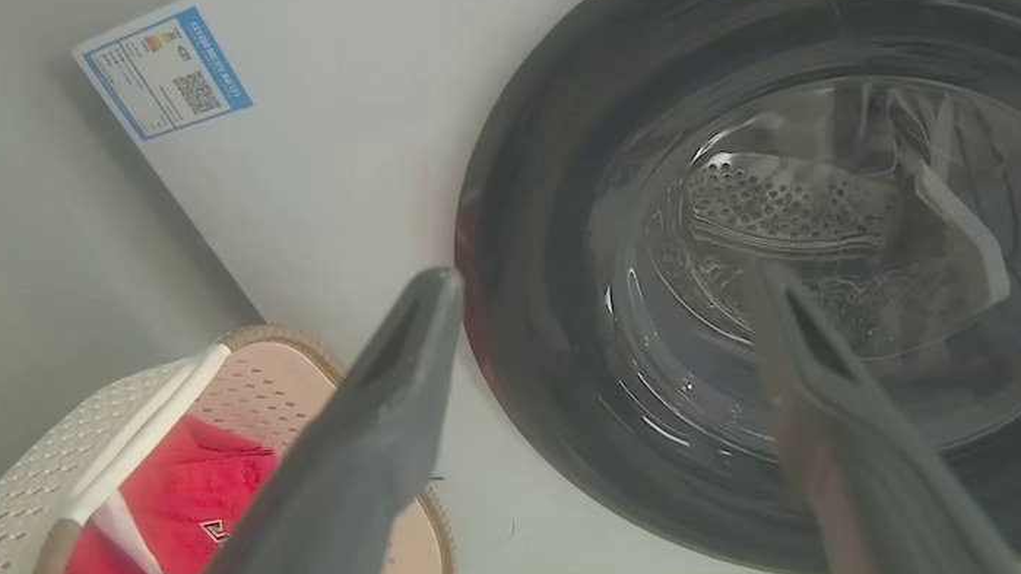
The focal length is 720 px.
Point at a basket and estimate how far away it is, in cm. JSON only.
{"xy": [254, 386], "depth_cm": 48.8}
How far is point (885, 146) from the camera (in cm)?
42.5
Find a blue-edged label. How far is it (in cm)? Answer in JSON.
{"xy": [164, 72], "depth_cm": 48.0}
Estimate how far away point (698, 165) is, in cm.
44.4
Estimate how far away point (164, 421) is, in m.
0.365
